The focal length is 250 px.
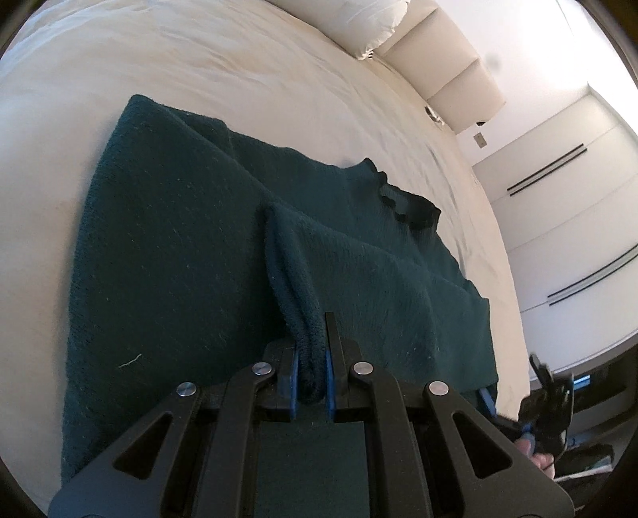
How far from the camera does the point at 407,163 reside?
1.440ft

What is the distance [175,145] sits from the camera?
0.115m

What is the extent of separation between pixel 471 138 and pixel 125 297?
2.757 meters

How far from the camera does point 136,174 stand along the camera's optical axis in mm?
100

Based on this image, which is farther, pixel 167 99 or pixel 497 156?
pixel 497 156

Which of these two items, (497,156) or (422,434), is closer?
(422,434)

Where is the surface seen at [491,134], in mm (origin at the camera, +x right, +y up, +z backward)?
(1813, 1263, -1804)

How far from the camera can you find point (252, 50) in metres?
0.263

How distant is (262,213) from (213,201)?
3.1 cm

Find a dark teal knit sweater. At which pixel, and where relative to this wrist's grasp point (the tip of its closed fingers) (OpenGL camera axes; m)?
[172,255], offset (-0.070, 0.036, 0.022)

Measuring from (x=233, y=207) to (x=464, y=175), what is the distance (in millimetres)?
1138

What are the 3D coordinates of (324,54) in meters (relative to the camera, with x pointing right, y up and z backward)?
(0.026, 0.521, -0.471)

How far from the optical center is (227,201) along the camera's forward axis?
13.0 centimetres

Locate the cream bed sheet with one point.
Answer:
(199, 59)

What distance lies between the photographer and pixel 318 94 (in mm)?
318

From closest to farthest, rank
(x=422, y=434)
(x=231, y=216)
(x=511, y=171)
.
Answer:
(x=422, y=434) → (x=231, y=216) → (x=511, y=171)

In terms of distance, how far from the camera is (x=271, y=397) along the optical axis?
0.222 ft

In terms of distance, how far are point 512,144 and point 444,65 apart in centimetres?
132.5

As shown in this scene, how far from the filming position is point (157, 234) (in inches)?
4.16
